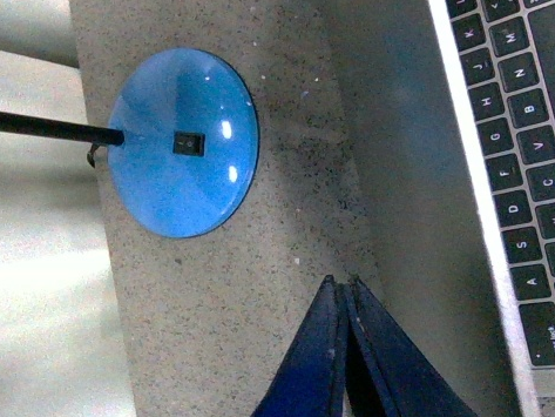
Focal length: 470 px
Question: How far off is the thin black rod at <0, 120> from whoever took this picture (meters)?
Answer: 0.273 m

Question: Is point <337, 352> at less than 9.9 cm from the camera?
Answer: yes

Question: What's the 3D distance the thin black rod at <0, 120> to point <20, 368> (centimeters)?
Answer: 20.5 cm

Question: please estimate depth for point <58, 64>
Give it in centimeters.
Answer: 41.9 cm

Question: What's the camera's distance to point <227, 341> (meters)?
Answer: 0.343 m

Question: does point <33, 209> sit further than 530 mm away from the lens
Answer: no

